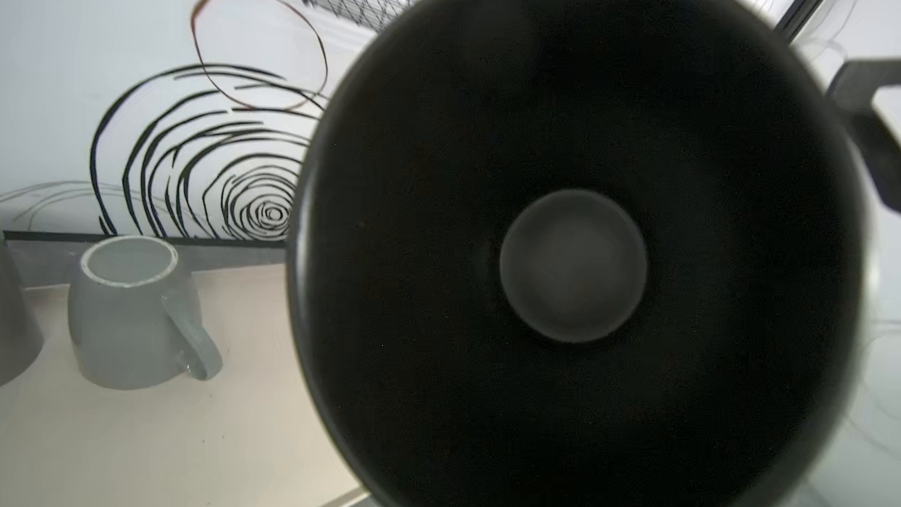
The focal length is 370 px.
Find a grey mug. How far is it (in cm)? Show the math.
Location: (135, 317)
Edges: (105, 239), (158, 383)
Size in pixels = √((158 - 105)² + (383 - 239)²) = 153 px
Actual size ≈ 11.7 cm
Depth = focal length × actual size / size in pixels = 370 × 11.7 / 153 = 28.3 cm
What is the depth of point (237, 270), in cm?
41.2
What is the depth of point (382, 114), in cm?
7.2
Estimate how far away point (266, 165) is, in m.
0.460
